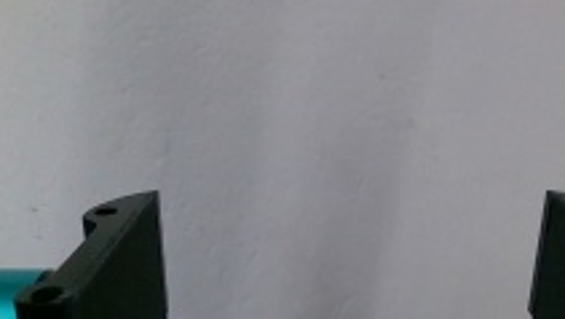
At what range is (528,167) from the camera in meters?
0.22

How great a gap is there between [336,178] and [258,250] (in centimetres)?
4.1

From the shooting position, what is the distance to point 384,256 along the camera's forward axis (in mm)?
221

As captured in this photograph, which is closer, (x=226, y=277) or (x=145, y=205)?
(x=145, y=205)

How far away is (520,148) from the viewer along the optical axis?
0.22 metres

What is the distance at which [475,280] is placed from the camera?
0.714 feet

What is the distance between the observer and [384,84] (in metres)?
0.22

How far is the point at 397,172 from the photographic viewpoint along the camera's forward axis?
22.1cm

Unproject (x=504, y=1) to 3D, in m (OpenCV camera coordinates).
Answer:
(0.082, -0.057, 0.217)

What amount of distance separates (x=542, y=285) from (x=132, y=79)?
0.563ft

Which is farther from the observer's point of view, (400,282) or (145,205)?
(400,282)

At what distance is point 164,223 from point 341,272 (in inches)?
2.83

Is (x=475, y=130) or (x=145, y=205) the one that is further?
(x=475, y=130)

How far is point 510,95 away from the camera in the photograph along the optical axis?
0.711 feet

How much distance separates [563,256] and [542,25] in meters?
0.14

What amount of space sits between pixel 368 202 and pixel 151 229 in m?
0.13

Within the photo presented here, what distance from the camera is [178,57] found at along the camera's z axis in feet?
0.75

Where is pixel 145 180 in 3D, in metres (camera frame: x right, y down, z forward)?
(-0.053, 0.009, 0.230)

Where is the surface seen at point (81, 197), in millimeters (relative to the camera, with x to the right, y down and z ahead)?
(-80, 15, 233)

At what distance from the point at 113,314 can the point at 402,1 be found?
174 mm

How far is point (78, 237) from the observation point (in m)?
0.23
